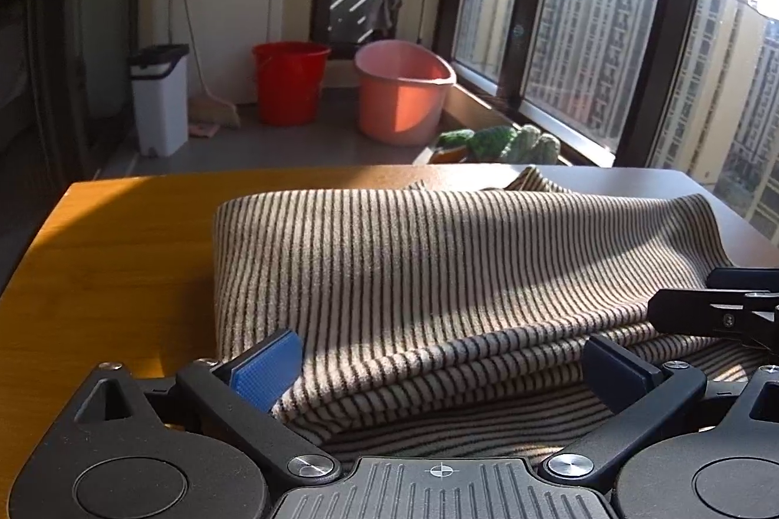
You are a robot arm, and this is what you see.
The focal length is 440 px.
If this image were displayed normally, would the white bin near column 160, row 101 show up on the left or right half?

Left.

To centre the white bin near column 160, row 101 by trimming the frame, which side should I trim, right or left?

Right.

